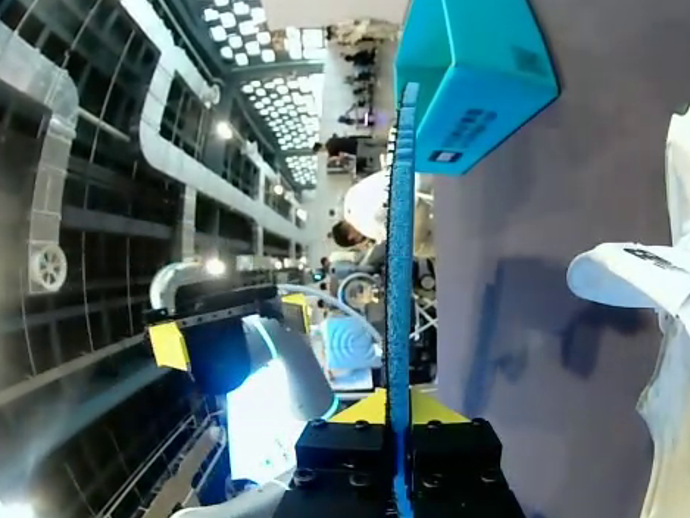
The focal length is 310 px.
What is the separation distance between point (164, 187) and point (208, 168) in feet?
4.472

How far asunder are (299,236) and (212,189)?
2.567 m

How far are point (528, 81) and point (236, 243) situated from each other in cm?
785.8

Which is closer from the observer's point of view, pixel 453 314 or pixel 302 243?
pixel 453 314

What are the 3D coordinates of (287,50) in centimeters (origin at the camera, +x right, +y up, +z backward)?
(-150.7, 467.2, -580.1)

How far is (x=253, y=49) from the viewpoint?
5.757 m

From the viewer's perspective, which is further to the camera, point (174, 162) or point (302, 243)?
point (302, 243)

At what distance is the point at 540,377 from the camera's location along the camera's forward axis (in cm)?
33.1

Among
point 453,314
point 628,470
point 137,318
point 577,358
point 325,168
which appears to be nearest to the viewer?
point 628,470

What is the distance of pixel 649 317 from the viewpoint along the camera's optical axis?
0.162 metres

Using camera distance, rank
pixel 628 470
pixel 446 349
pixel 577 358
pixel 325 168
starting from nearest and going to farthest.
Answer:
pixel 628 470, pixel 577 358, pixel 446 349, pixel 325 168

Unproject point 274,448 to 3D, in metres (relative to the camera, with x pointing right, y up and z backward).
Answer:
(-0.484, -1.138, -1.622)

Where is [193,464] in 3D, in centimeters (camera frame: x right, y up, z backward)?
(-354.2, -427.3, -506.5)

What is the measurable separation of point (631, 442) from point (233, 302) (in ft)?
1.295

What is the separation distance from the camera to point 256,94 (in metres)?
6.909

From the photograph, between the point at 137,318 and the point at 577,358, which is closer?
the point at 577,358

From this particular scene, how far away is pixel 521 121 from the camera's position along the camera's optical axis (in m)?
0.350

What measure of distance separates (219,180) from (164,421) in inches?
212.51

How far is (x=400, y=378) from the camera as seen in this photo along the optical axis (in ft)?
0.294

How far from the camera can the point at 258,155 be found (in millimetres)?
7880

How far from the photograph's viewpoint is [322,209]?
294.58 inches

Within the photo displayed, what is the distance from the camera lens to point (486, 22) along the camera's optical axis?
0.269 metres

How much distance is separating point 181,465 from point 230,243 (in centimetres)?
526.6
